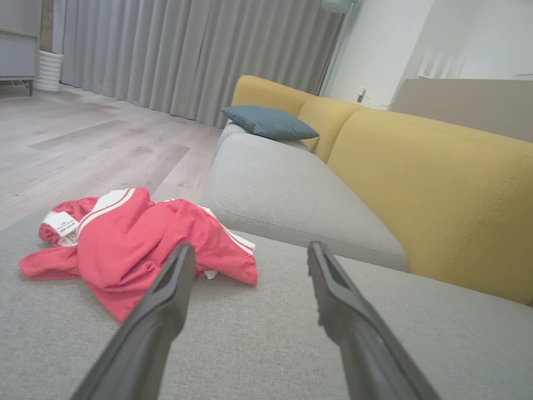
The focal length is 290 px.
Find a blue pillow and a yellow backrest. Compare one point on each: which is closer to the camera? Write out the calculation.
Blue pillow: pixel (268, 122), depth ≈ 167.9 cm
Yellow backrest: pixel (480, 199), depth ≈ 64.6 cm
Comparison: 64.6 < 167.9
Answer: yellow backrest
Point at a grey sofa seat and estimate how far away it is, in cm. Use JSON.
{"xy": [276, 196], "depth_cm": 76.4}
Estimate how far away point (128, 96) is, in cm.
346.5
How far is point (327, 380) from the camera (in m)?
0.272
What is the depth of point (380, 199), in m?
1.021
